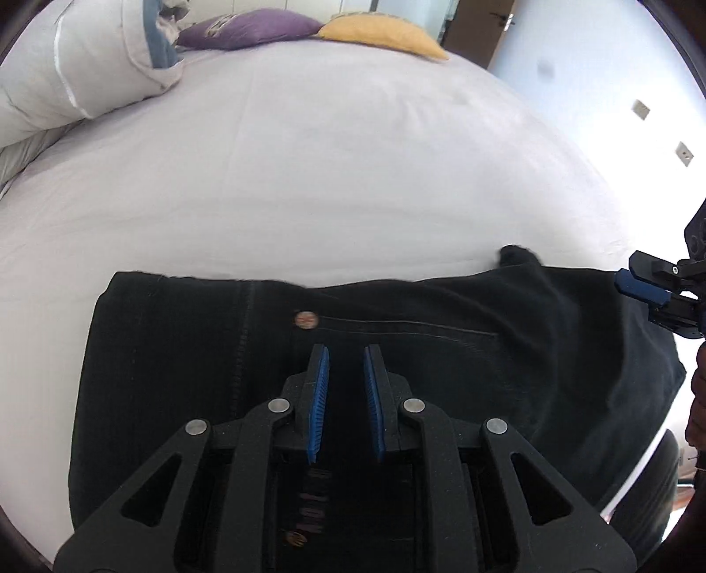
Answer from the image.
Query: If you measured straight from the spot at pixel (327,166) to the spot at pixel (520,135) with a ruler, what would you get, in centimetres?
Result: ~54.3 centimetres
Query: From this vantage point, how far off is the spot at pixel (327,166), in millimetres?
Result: ~274 millimetres
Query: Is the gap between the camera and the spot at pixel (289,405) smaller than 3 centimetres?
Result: no
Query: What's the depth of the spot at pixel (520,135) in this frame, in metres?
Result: ~0.488 metres
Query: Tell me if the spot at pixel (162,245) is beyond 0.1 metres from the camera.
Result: yes
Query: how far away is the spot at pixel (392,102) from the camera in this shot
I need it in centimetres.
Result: ~41.5 centimetres
